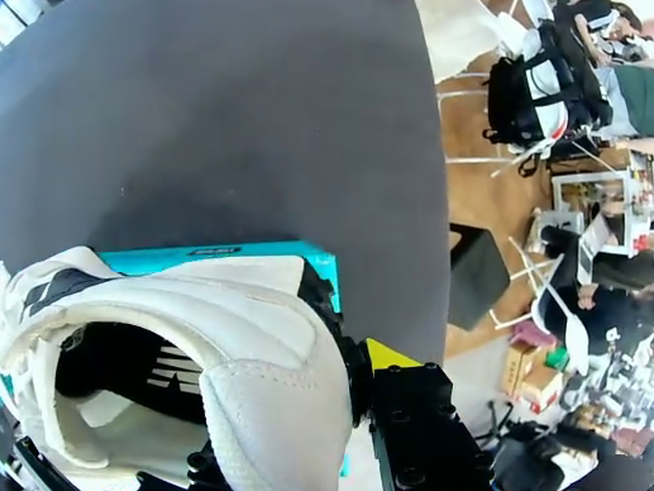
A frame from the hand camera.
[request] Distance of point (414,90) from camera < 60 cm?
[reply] Yep.
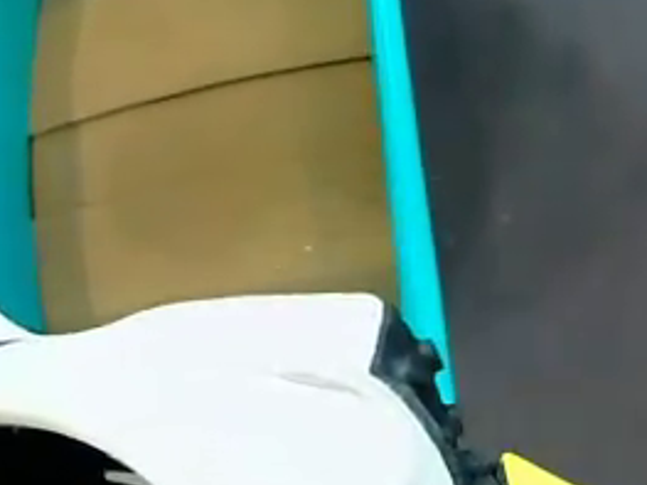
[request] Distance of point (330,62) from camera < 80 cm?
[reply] Yep.
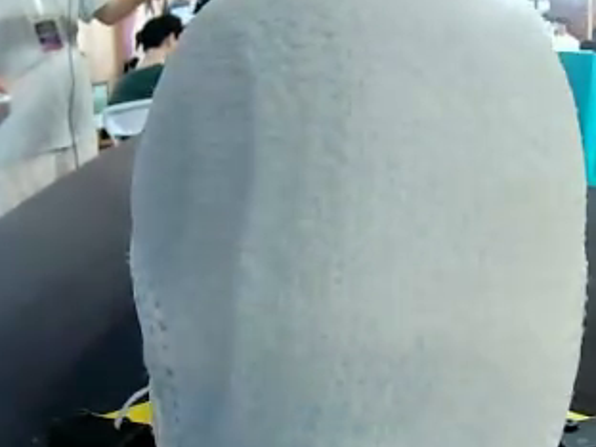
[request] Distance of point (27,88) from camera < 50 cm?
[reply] Nope.
